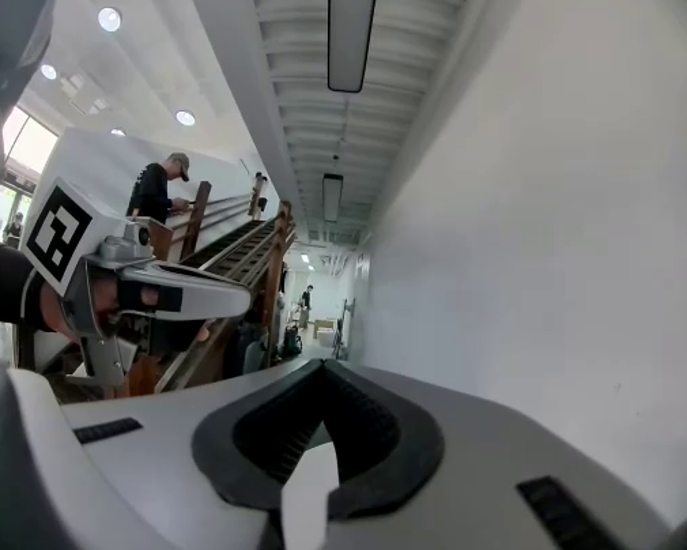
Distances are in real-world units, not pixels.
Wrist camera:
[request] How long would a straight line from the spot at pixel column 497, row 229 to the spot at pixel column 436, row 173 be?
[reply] 62.0 centimeters
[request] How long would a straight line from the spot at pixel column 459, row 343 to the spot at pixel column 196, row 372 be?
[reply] 159.7 centimeters
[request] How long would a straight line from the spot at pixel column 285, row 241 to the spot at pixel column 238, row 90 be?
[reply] 195.9 centimeters
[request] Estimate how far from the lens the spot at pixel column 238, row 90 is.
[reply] 98.2 centimeters
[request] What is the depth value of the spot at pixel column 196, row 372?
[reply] 117.5 centimeters
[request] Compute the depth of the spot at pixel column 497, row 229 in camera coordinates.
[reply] 60.7 centimeters
